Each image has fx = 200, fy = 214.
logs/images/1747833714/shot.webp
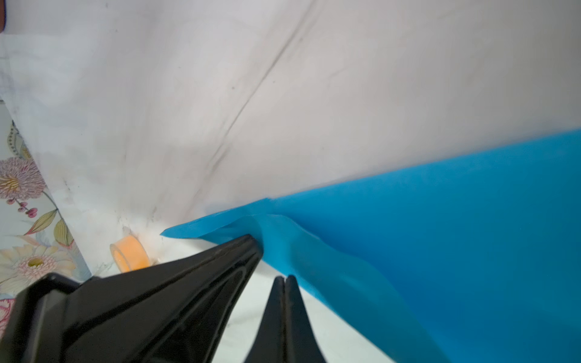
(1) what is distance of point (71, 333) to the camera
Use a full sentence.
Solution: In this image, the depth of point (71, 333) is roughly 3.0 inches.
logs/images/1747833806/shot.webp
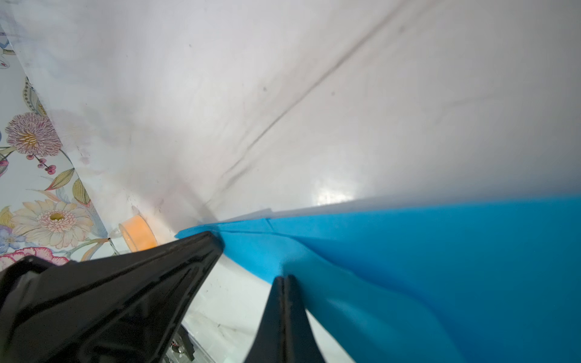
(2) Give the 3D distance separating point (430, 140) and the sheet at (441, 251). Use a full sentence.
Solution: The distance separating point (430, 140) and the sheet at (441, 251) is roughly 1.0 inches.
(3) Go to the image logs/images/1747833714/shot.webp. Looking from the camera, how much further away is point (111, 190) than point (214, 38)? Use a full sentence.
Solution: Measured from the camera, point (111, 190) sits behind point (214, 38) by 5.4 inches.
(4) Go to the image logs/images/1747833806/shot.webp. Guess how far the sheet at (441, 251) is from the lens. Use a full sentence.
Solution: The distance from the camera to the sheet at (441, 251) is 2.0 inches.
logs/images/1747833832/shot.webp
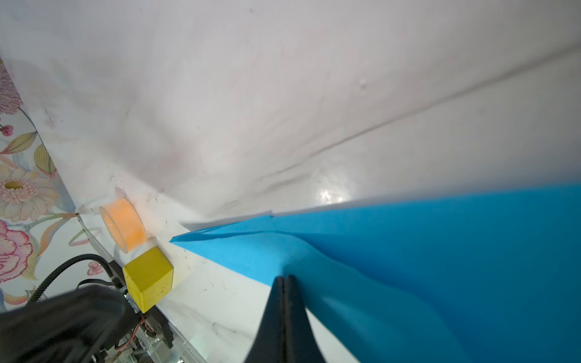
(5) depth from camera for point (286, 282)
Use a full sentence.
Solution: Looking through the camera, point (286, 282) is about 3.4 inches away.
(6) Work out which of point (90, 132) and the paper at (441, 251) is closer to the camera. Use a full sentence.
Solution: Checking point (90, 132) against the paper at (441, 251), the one with less depth is the paper at (441, 251).
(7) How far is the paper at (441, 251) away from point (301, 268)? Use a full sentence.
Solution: The 3D distance between the paper at (441, 251) and point (301, 268) comes to 2.0 inches.
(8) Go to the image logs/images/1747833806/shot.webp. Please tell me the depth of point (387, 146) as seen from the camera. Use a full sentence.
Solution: By my estimate, point (387, 146) is 2.0 inches from the camera.
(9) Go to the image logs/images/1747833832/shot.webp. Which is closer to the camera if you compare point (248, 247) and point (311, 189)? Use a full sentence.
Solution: Measured from the camera, the closer of point (248, 247) and point (311, 189) is point (311, 189).
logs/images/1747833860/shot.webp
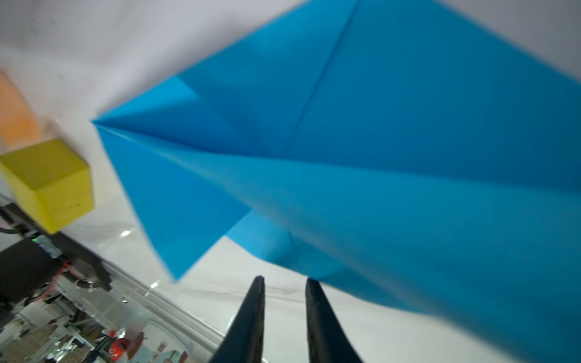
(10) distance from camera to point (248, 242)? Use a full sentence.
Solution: The distance between the camera and point (248, 242) comes out to 4.1 inches.
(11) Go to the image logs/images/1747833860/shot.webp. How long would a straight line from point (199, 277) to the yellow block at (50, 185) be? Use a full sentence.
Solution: Taking depth into account, point (199, 277) and the yellow block at (50, 185) are 4.2 inches apart.
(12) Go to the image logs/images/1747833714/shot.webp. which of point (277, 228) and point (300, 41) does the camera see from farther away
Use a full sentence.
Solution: Of point (277, 228) and point (300, 41), the one sitting further away is point (277, 228).
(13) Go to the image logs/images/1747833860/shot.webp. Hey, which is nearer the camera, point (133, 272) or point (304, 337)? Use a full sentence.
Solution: Of point (133, 272) and point (304, 337), the camera is closer to point (304, 337).
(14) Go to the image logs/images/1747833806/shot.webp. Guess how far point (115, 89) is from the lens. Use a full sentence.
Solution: Relative to the camera, point (115, 89) sits at a depth of 5.6 inches.
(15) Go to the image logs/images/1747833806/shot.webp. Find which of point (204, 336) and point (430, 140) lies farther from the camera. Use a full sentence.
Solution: From the camera's viewpoint, the farther of point (204, 336) and point (430, 140) is point (204, 336).
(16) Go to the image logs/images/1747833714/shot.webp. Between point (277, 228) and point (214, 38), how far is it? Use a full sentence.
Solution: Going straight from point (214, 38) to point (277, 228) covers 3.6 inches.
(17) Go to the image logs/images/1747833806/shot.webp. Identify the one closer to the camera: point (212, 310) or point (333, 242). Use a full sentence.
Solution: Of the two, point (212, 310) and point (333, 242), the one nearest the camera is point (333, 242).
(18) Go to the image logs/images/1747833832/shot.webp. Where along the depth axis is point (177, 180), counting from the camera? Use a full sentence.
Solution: The depth at point (177, 180) is 4.8 inches.
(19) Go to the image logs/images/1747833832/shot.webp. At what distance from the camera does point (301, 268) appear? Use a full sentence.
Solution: Measured from the camera, point (301, 268) is 3.3 inches away.
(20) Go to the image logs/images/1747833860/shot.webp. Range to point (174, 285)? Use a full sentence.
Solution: Seen from the camera, point (174, 285) lies at a depth of 7.4 inches.
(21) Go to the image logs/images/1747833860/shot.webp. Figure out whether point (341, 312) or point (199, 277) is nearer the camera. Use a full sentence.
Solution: Of point (199, 277) and point (341, 312), the camera is closer to point (341, 312).
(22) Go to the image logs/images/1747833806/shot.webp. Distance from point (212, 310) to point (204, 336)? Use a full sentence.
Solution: The estimated distance from point (212, 310) to point (204, 336) is 4.0 inches.
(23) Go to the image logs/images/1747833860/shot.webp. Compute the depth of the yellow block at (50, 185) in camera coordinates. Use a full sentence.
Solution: Looking through the camera, the yellow block at (50, 185) is about 4.8 inches away.
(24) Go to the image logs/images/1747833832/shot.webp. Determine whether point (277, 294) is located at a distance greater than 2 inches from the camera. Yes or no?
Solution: yes
